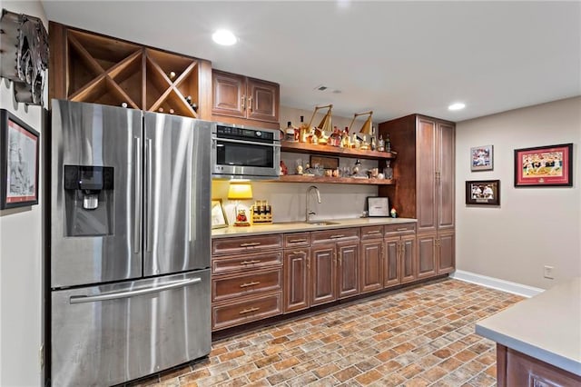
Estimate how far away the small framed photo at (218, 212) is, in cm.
302.0
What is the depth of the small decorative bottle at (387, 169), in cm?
440.6
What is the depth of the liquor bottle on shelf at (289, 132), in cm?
338.1
